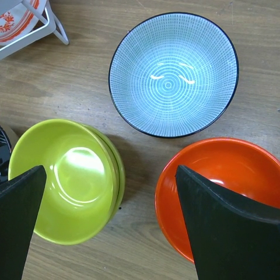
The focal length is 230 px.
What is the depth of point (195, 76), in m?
0.234
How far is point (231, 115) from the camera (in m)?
0.240
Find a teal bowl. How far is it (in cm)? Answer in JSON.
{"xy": [172, 72], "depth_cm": 24.3}
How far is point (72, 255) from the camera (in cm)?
28.3
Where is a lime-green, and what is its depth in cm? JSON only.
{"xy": [68, 186], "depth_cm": 25.0}
